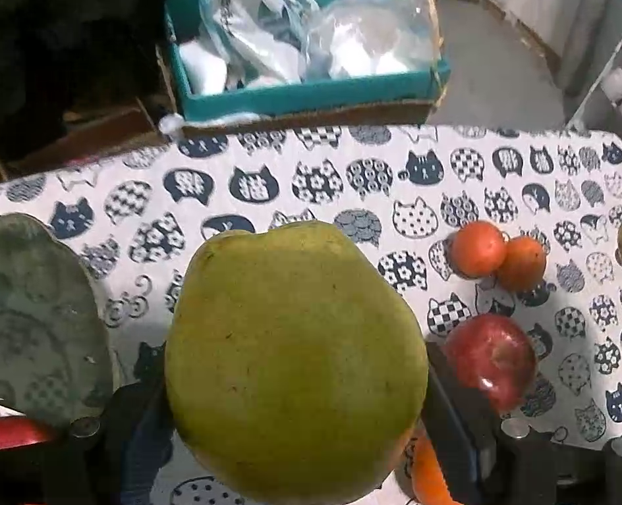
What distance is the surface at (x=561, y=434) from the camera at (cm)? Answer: 25.2cm
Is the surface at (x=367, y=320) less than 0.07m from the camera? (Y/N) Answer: N
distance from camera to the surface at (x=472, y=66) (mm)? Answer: 1193mm
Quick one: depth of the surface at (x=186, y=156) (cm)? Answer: 30.4cm
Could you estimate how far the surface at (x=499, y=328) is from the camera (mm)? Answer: 235mm
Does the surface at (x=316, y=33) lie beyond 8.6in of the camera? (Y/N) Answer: Y
